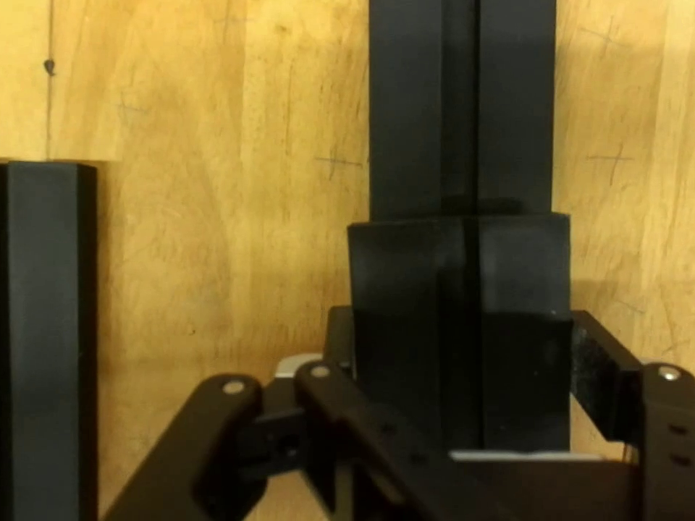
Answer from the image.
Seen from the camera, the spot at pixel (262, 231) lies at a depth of 8.1 inches.
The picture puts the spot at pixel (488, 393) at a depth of 6.0 inches.
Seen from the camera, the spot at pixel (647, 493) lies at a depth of 3.0 inches.
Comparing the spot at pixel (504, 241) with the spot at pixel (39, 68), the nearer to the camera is the spot at pixel (504, 241).
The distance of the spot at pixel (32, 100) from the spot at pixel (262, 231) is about 4.0 inches.
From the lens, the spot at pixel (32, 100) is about 8.2 inches away.
